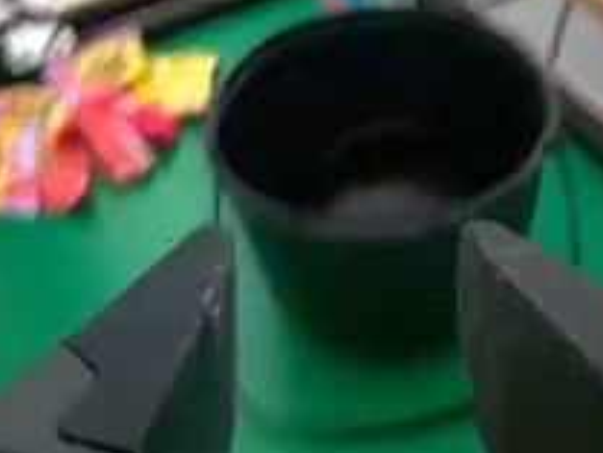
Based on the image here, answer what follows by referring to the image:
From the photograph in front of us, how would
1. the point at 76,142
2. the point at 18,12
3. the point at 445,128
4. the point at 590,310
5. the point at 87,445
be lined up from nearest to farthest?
the point at 87,445
the point at 590,310
the point at 445,128
the point at 76,142
the point at 18,12

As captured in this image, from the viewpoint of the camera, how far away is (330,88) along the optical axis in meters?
0.559

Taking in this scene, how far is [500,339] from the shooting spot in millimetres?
97

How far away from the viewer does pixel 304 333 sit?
539mm

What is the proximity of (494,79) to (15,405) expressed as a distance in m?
0.481

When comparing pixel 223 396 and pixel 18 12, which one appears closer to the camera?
pixel 223 396

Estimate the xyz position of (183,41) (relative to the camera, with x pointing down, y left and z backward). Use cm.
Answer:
(-15.3, 9.8, -76.1)

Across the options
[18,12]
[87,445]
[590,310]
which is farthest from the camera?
[18,12]

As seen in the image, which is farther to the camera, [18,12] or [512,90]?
[18,12]

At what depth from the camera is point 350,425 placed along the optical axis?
19.87 inches

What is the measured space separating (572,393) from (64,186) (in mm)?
595

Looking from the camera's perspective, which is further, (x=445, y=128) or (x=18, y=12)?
(x=18, y=12)

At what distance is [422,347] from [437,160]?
12.5 centimetres

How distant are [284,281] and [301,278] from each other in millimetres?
22

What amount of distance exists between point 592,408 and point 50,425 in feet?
0.138

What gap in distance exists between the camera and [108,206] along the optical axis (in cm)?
64.3

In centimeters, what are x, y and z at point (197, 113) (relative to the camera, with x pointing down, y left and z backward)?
(-8.4, 7.7, -68.7)

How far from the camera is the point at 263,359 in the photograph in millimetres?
540

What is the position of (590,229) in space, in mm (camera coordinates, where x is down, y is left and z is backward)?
(0, -172, -574)

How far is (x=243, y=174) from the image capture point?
0.519 meters

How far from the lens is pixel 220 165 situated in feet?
1.487

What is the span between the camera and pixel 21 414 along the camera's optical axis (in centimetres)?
6.4
